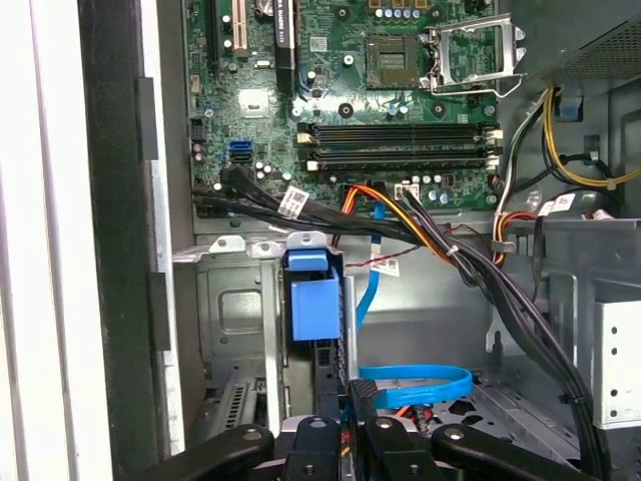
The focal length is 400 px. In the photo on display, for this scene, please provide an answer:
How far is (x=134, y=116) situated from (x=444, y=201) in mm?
238

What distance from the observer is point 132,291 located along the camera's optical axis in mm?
152

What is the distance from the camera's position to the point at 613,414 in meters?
0.19

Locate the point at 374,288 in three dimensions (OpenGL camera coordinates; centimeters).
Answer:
(3.8, -2.9, -26.9)

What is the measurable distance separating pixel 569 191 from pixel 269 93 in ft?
0.85

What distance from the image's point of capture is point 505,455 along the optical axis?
0.10 metres

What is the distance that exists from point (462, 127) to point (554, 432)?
227 mm

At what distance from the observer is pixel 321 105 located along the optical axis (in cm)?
31.0

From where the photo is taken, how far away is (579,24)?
0.24 meters

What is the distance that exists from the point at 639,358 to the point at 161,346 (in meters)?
0.22

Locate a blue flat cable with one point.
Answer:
(421,396)

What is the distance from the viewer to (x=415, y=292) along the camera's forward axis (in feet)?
1.13

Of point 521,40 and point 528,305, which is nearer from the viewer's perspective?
point 528,305

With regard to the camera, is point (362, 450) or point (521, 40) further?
point (521, 40)

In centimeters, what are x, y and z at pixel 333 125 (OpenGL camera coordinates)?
(1.2, 9.2, -30.8)

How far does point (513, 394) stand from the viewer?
31.4cm

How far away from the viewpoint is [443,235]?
0.877ft
